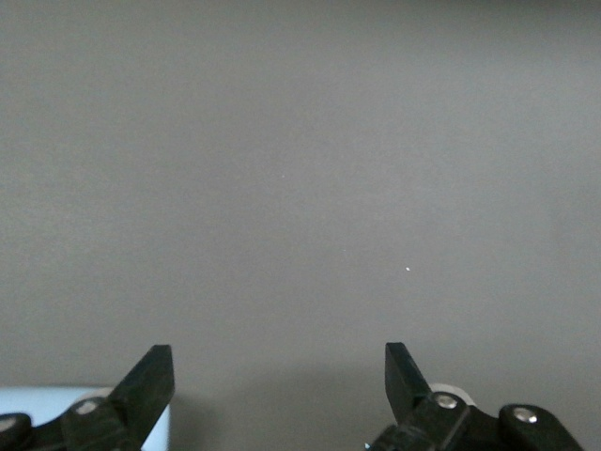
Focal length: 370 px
From the viewpoint of this photo, the spot at pixel <38, 386> is 24.3cm away.
The actual distance between the spot at pixel <38, 386> and the spot at pixel <486, 284> is close to 38.1cm.
The depth at the spot at pixel <258, 229> is 30.3cm.
The spot at pixel <486, 284> has a depth from the camera of 35.7cm.
From where the picture was taken, the spot at pixel <560, 412> is about 35.5cm away.
In this photo, of the spot at pixel <438, 209> and the spot at pixel <155, 308>, the one closer to the camera is the spot at pixel <155, 308>.
A string stretched from the spot at pixel <125, 77> to the spot at pixel <155, 308> would measure 18.7cm.
Judging by eye, the spot at pixel <125, 77> is 29.4cm from the camera.
